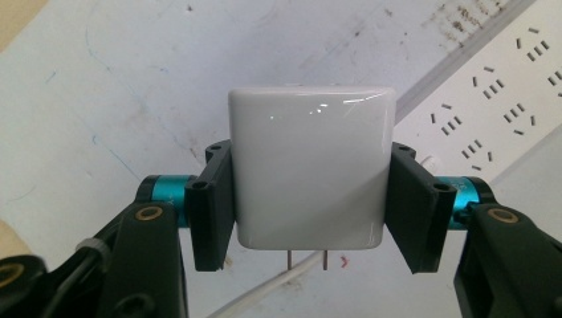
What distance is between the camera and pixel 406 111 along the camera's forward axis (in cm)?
23.2

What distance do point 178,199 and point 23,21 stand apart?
30.3 cm

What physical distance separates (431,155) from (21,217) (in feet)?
1.245

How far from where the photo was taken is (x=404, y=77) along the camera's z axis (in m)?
0.251

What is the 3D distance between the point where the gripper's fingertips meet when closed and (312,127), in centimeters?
3.0

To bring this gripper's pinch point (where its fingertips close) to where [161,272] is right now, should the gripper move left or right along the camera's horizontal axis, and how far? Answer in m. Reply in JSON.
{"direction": "left", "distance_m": 0.032}

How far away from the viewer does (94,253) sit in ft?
0.216

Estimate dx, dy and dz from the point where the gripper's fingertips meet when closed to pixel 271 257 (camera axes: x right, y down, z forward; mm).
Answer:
(-19, 85, 157)

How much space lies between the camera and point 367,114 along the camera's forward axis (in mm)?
87

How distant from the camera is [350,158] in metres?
0.091

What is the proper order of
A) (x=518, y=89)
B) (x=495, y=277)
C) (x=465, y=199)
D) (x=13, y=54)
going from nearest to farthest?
1. (x=495, y=277)
2. (x=465, y=199)
3. (x=518, y=89)
4. (x=13, y=54)

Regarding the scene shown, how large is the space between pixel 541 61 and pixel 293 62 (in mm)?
192

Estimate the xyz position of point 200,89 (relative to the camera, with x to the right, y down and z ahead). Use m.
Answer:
(-0.073, -0.063, 0.259)

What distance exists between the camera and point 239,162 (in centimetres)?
9.4

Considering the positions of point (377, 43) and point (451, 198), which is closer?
point (451, 198)

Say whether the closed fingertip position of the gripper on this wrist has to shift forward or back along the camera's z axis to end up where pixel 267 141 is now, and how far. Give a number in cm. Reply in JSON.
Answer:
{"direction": "back", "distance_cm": 2.3}

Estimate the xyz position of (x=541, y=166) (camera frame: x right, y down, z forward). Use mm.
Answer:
(231, 6, 254)

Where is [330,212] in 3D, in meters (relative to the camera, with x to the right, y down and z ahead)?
(0.016, 0.018, 0.096)

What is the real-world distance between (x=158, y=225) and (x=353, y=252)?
9.19 inches

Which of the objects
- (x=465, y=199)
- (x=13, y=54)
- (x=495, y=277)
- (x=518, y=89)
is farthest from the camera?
(x=13, y=54)

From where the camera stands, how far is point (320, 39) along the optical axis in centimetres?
25.1

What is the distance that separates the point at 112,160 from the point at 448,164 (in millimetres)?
295

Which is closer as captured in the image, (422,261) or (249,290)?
(422,261)

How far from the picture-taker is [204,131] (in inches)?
10.33

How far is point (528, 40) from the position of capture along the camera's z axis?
0.219 meters

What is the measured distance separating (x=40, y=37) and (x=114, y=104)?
90 millimetres

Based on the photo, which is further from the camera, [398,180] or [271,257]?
[271,257]
